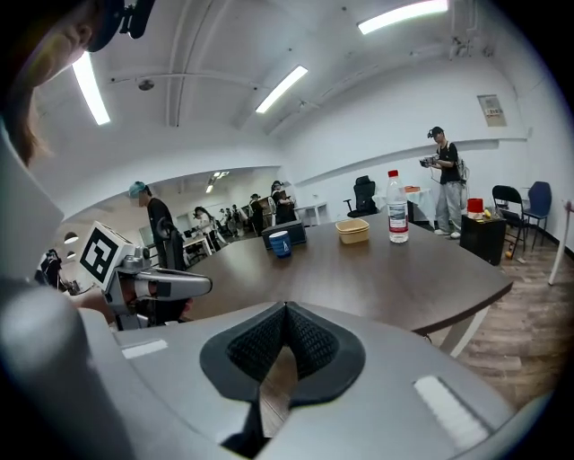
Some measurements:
How distant is the spot at pixel (267, 137) from the spot at pixel (324, 270), in feet?
I get 15.7 ft.
Work out which of the spot at pixel (267, 137) and the spot at pixel (324, 270) is closer to the camera.
The spot at pixel (324, 270) is closer to the camera.
How much distance lies between the spot at pixel (198, 305) and the spot at pixel (195, 196), point to point, in feet?
approx 18.8 ft
Depth check: which is nearer the camera, the spot at pixel (179, 207) or the spot at pixel (248, 121)?
The spot at pixel (248, 121) is closer.
